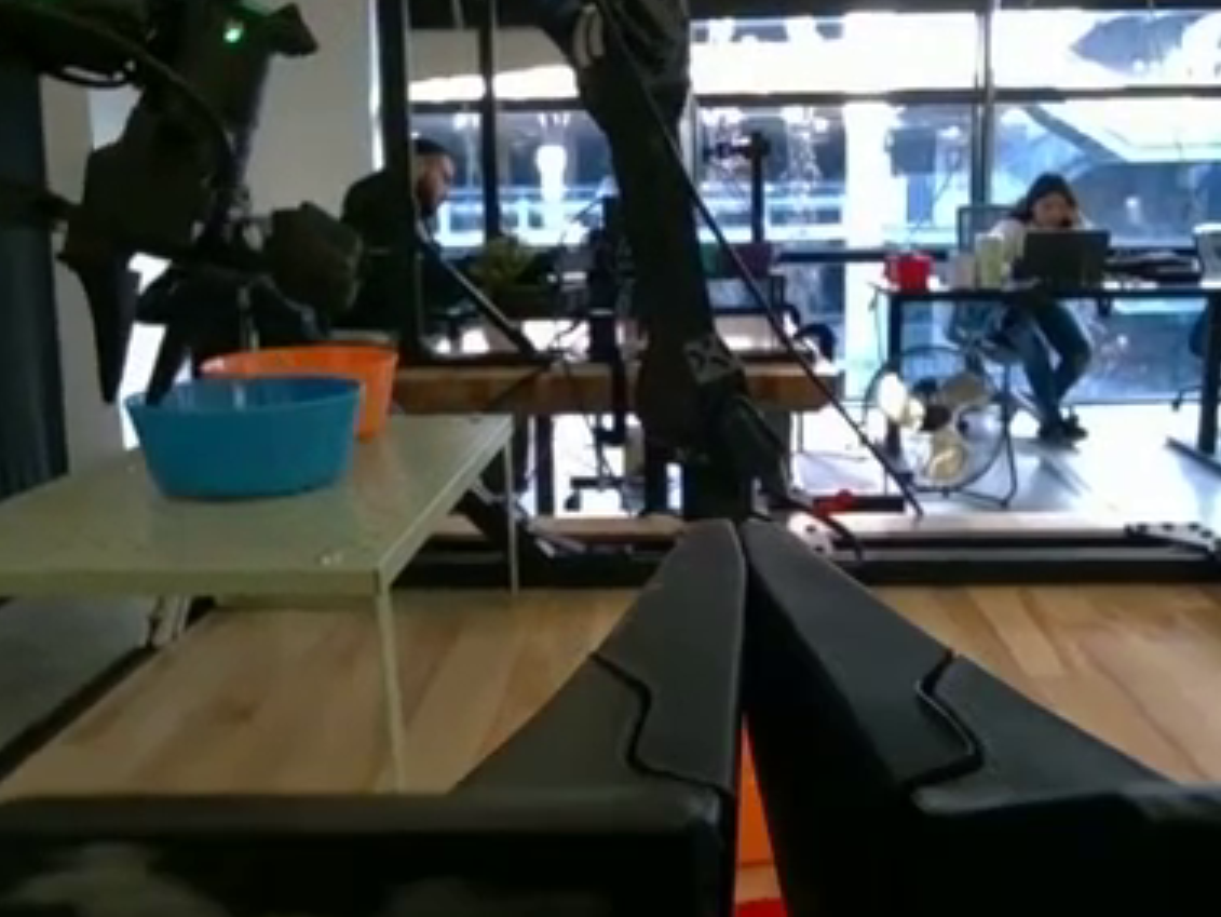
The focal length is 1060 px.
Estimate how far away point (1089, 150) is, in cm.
434.7
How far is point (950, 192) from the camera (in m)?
4.38
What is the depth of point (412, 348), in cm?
194.4
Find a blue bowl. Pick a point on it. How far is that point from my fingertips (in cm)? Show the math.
Where the fingertips would meet: pixel (761, 582), depth ~ 10.9 cm
Blue bowl: pixel (244, 439), depth ~ 51.0 cm
Forward = object depth - fingertip depth = 51.0 - 10.9 = 40.1 cm
Right of the fingertips ~ -21.1 cm
Down from the fingertips ~ -0.1 cm
Distance = sqrt(forward**2 + right**2 + down**2) = sqrt(40.1**2 + (-21.1)**2 + (-0.1)**2) = 45.3 cm
